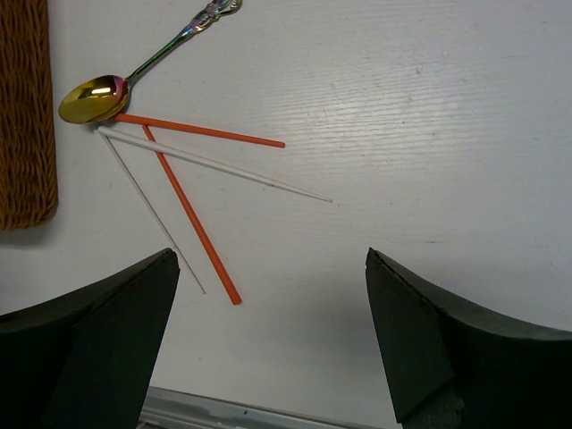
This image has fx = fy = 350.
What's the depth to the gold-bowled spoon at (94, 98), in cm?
~31.8 cm
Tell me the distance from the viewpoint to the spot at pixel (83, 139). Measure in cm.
~35.3 cm
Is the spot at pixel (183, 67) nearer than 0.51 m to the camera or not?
yep
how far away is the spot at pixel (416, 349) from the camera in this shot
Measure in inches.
~3.7 in
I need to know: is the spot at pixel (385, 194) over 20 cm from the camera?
yep
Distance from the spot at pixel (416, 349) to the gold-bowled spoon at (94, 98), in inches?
~13.4 in
